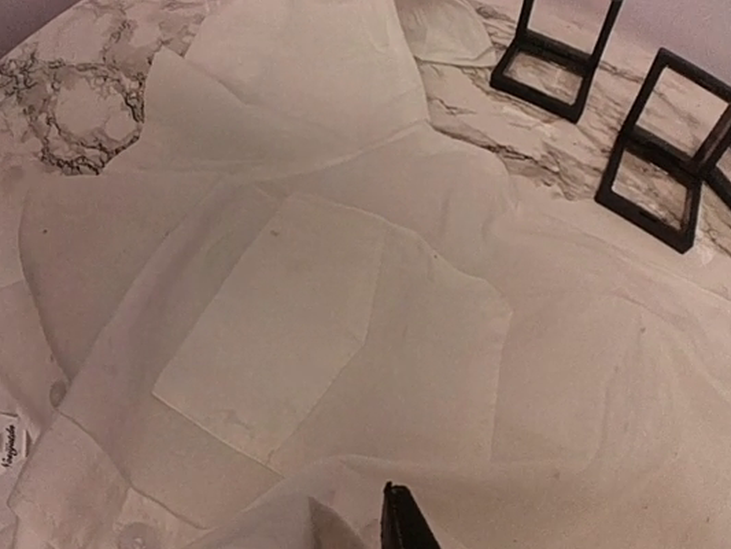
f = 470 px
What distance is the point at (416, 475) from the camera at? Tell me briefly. Approximately 7.2 inches.
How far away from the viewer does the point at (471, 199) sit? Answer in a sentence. The camera is 10.1 inches from the point at (471, 199).
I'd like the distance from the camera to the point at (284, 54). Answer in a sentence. I'd say 11.9 inches.
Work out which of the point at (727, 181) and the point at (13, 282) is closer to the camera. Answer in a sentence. The point at (13, 282) is the nearer one.
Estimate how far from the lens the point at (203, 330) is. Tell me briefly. Around 8.3 inches.
